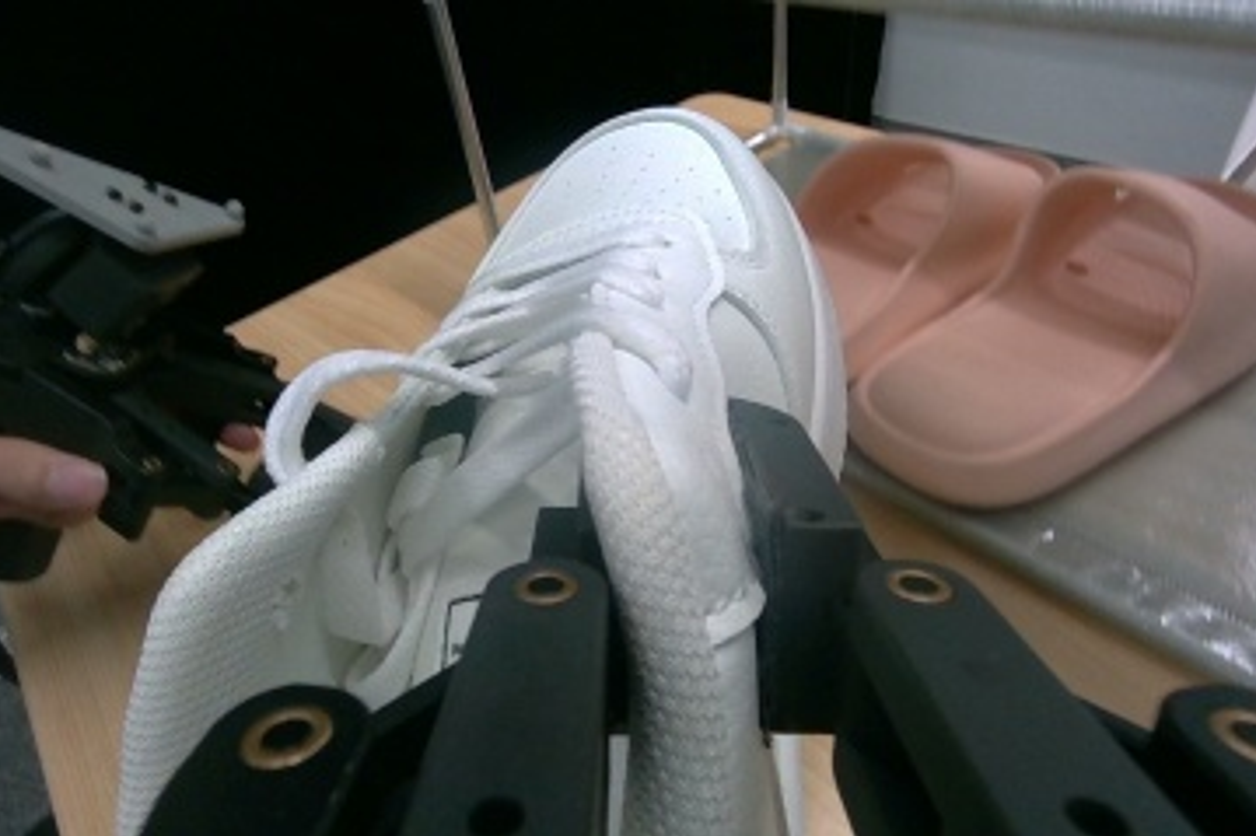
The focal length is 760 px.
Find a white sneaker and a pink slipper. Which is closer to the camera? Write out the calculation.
White sneaker: at (645, 309), depth ≈ 12.9 cm
Pink slipper: at (1145, 299), depth ≈ 34.9 cm
Depths: 12.9 < 34.9
Answer: white sneaker
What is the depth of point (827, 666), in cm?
7.8
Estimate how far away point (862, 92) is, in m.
1.72
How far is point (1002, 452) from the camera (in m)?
0.28
